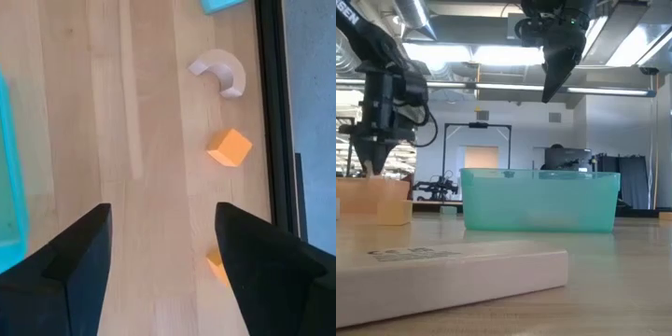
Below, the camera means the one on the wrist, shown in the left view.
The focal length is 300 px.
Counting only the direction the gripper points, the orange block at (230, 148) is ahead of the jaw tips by 20 centimeters.
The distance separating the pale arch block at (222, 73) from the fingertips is 26 centimeters.
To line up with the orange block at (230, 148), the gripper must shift right.
